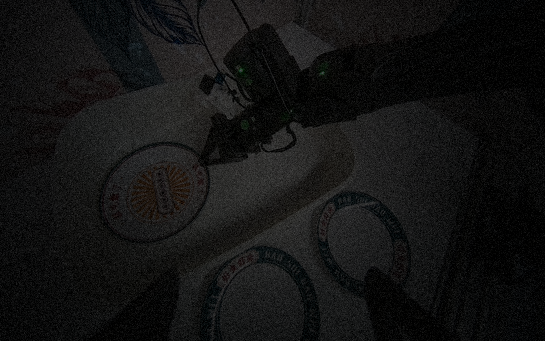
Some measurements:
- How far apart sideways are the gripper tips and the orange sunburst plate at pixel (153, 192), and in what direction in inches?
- left by 8.3 in
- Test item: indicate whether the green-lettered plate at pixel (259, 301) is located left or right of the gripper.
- left
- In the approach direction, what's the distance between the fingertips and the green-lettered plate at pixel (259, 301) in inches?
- approximately 4.8 in
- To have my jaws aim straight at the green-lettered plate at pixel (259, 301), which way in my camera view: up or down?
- down
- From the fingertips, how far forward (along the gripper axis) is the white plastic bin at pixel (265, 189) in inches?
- approximately 10.8 in
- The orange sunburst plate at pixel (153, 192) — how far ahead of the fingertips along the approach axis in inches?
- approximately 9.3 in
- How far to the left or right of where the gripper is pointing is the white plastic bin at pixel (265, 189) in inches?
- left by 0.3 in
